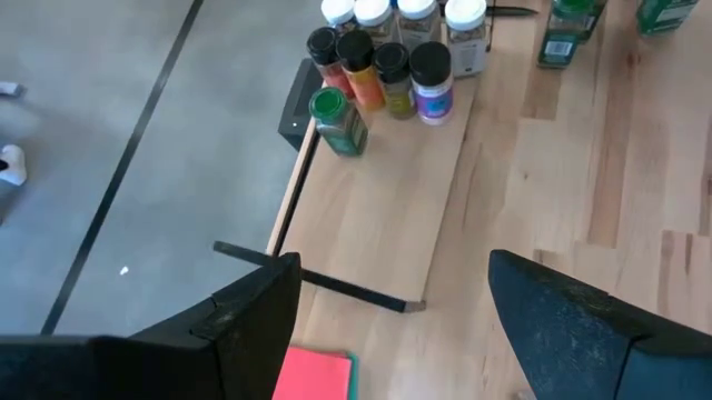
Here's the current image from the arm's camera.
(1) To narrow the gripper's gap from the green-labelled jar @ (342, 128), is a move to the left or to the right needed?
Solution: left
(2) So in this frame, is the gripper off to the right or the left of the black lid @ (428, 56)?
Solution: left
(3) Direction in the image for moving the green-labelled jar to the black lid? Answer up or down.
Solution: up
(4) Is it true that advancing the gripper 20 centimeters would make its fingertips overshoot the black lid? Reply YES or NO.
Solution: NO
